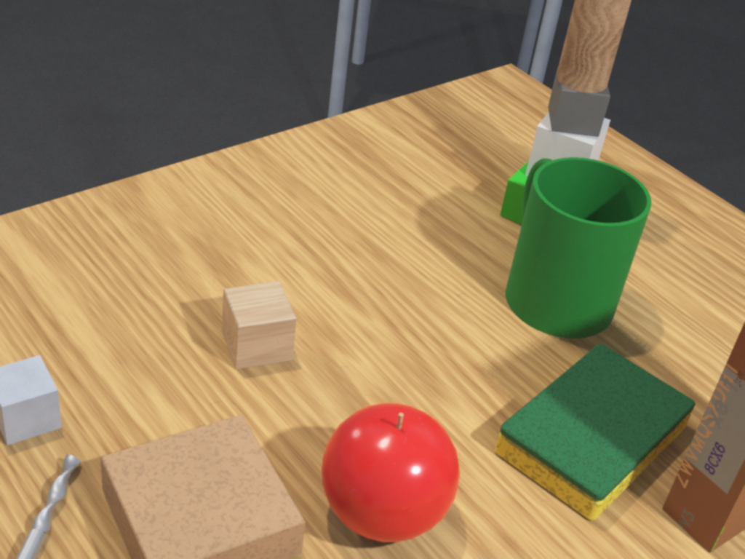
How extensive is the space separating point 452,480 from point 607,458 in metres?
0.113

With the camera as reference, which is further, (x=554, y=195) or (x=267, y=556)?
(x=554, y=195)

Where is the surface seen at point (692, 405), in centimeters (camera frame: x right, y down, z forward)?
(20.1, 7.9, 68.1)

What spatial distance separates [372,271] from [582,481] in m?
0.239

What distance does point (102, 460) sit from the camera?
588mm

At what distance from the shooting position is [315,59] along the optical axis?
251.9cm

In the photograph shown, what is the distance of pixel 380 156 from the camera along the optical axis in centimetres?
90.8

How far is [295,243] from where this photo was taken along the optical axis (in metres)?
0.802

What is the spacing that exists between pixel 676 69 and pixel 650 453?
2212 mm

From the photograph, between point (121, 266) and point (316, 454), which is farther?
point (121, 266)

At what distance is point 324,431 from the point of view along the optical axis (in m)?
0.661

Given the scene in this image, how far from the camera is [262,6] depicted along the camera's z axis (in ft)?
8.854

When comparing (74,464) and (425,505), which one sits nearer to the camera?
(425,505)

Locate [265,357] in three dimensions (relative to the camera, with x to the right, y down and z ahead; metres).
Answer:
(-0.069, 0.050, 0.694)

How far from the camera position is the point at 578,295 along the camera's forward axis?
2.393 feet

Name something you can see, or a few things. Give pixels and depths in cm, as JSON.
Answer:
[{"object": "box", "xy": [202, 497], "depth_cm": 57.6}, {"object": "cube", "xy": [28, 400], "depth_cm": 61.1}]

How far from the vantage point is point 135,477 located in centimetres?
58.1

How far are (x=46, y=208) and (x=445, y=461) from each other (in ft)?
1.279
